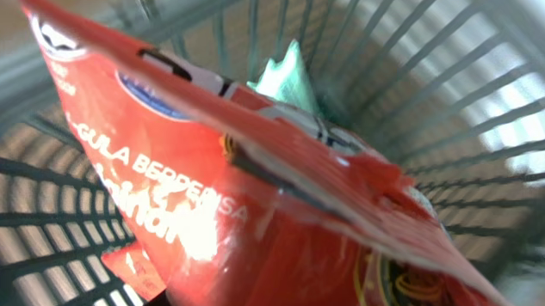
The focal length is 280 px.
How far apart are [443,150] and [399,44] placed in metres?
0.143

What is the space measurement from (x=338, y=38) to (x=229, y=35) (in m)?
0.184

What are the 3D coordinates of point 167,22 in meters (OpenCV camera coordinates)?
(-0.074, -0.091, 0.196)

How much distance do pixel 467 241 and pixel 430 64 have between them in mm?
189

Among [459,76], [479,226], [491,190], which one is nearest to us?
[479,226]

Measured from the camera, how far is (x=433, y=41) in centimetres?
28.8

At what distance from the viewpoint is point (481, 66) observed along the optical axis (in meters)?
0.265

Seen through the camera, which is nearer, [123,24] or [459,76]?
[123,24]

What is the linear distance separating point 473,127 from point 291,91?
0.685 ft

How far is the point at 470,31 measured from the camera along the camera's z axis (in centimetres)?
25.5

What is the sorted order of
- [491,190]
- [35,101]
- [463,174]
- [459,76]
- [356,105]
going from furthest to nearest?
[356,105], [463,174], [459,76], [491,190], [35,101]

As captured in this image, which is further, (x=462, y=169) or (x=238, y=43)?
(x=462, y=169)

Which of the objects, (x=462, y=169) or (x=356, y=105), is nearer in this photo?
(x=462, y=169)

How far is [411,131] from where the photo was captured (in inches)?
15.03

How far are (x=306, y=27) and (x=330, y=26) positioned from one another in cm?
4.5

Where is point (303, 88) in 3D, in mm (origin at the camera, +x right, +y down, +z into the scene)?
(40, -85, 365)

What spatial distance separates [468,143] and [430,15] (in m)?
0.146

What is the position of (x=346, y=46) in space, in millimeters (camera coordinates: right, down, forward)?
(102, -146, 383)

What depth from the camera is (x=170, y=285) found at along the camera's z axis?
0.200ft

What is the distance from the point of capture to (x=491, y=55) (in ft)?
0.831

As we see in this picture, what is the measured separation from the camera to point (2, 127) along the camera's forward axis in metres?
0.165

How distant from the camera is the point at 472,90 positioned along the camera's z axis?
284mm

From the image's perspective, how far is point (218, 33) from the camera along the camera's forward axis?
23.7cm
